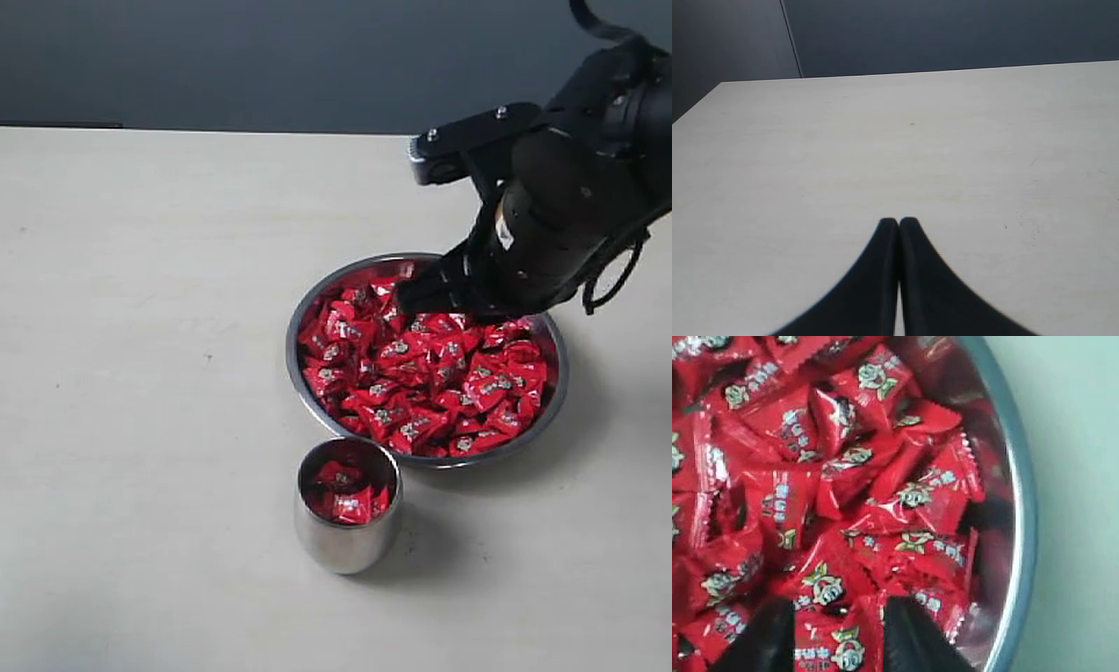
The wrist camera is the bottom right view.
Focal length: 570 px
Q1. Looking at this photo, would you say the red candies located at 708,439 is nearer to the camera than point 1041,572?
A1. yes

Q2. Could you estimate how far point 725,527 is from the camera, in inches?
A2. approx. 8.0 in

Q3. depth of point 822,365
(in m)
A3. approx. 0.211 m

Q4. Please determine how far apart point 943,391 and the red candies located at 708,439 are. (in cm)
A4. approx. 9.1 cm

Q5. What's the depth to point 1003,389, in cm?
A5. approx. 20.8 cm

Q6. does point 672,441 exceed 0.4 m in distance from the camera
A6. no

